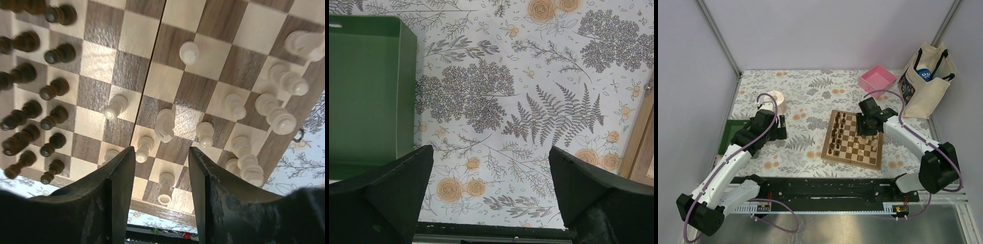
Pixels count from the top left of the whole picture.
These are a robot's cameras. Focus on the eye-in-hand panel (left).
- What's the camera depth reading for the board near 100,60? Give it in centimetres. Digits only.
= 18.9
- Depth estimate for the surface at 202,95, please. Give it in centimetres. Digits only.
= 19.2
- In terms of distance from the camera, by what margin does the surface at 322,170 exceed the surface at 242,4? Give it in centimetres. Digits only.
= 7.9
